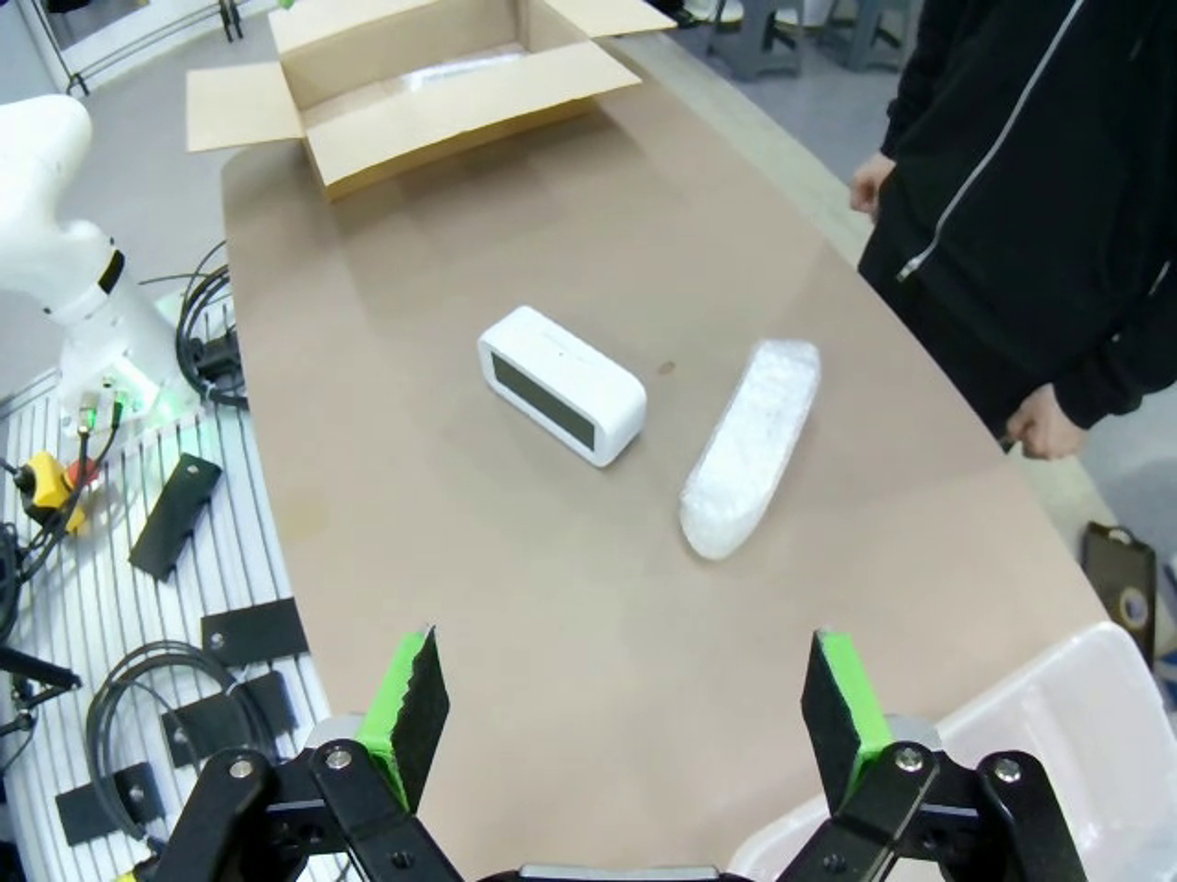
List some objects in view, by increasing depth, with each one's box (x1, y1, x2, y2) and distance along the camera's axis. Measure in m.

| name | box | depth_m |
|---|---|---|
| white plastic bin | [730, 623, 1177, 882] | 0.373 |
| bubble wrapped package | [680, 340, 820, 560] | 0.437 |
| white digital clock | [478, 307, 647, 467] | 0.474 |
| black metal plate | [55, 763, 164, 845] | 0.479 |
| black metal plate | [160, 671, 296, 768] | 0.541 |
| black metal plate | [200, 599, 309, 667] | 0.594 |
| black metal plate | [129, 454, 223, 581] | 0.668 |
| open cardboard box | [188, 0, 673, 200] | 0.815 |
| black metal plate | [1083, 524, 1159, 667] | 1.413 |
| gray stool | [706, 0, 804, 79] | 2.203 |
| gray stool | [820, 0, 918, 72] | 2.302 |

